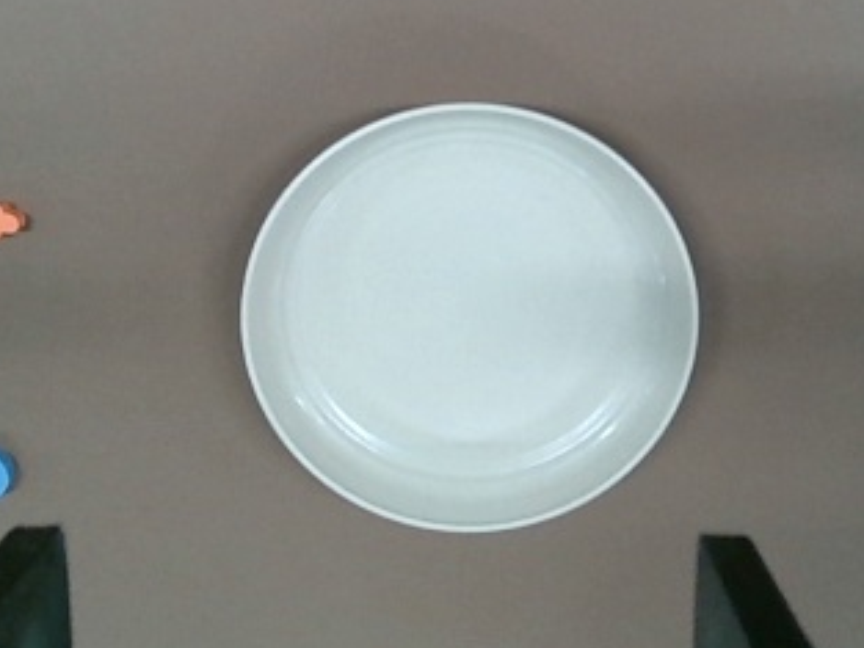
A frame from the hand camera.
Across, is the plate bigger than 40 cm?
No
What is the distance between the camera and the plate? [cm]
48.3 cm
